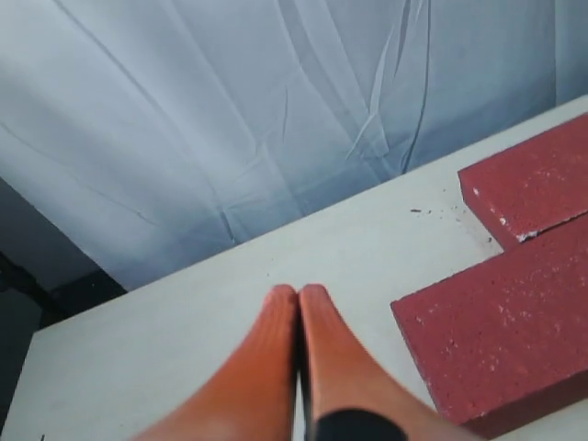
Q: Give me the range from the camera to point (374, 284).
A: Point (374, 284) sits about 52.0 centimeters away.
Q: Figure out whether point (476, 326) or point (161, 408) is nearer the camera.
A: Point (476, 326) is closest.
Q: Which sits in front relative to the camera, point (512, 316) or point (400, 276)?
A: Point (512, 316) sits closer.
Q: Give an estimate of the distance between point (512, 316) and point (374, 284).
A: Roughly 16.4 centimeters in a straight line.
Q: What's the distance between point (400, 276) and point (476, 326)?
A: My estimate is 13.4 centimeters.
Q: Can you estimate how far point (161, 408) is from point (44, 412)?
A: I'd say 17.1 centimeters.
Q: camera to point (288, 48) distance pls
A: Depth: 53.1 centimeters.
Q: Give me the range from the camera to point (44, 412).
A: The depth is 55.9 centimeters.
